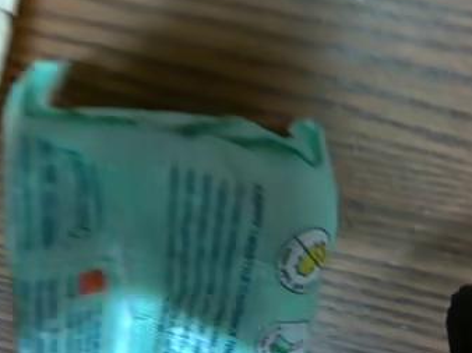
My fingers vs the blue-green plastic-wrapped packet: how far apart, left to right?
Left 1.1 centimetres.
